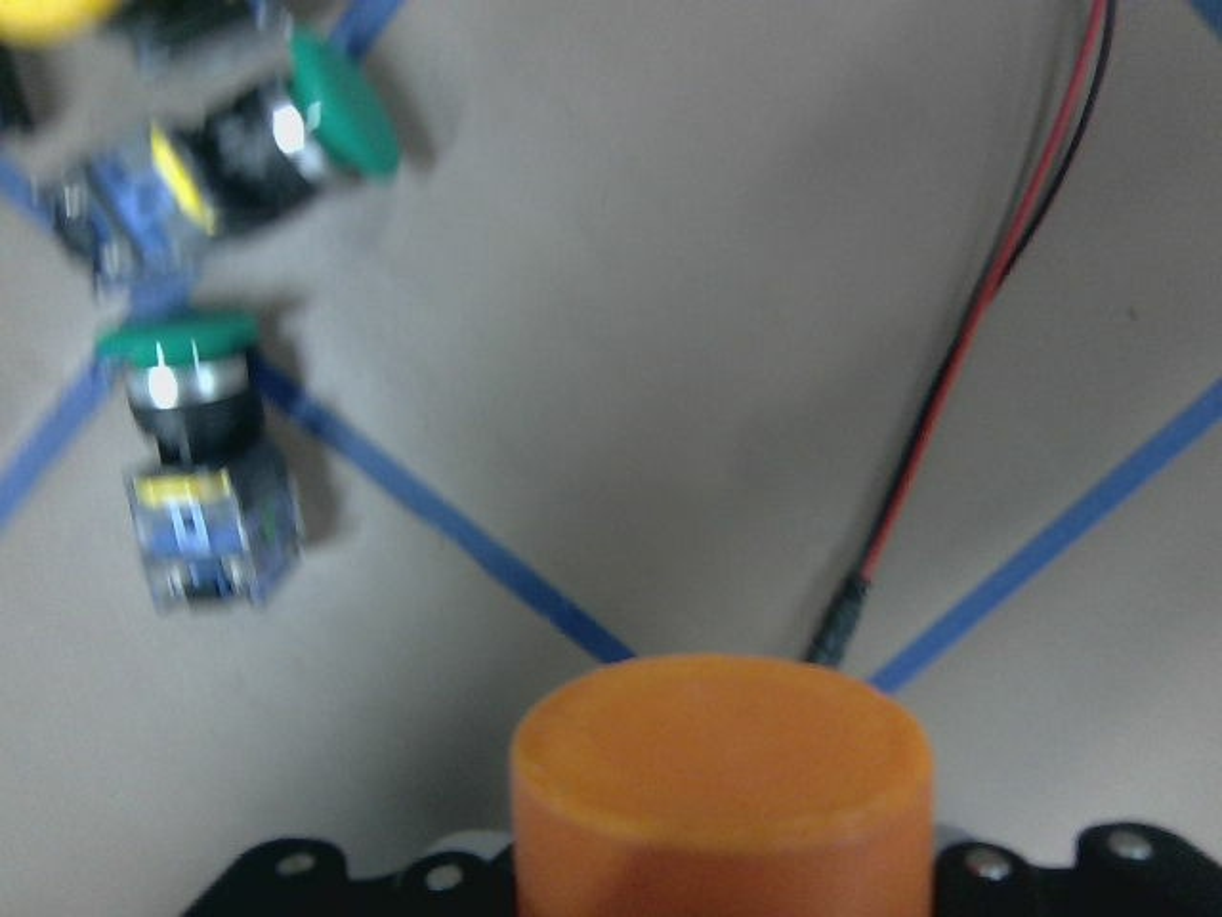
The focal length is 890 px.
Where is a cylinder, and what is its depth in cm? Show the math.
Position in the image: (690, 784)
Edge pixels: (512, 786), (930, 786)
Size in the image = 930 - 512 = 418 px
Physical size ≈ 5.2 cm
Depth = focal length × physical size / size in the image = 890 × 5.2 / 418 = 11.1 cm
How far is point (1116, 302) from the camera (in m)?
0.24
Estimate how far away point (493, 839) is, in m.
0.12
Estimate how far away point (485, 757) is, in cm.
28.9
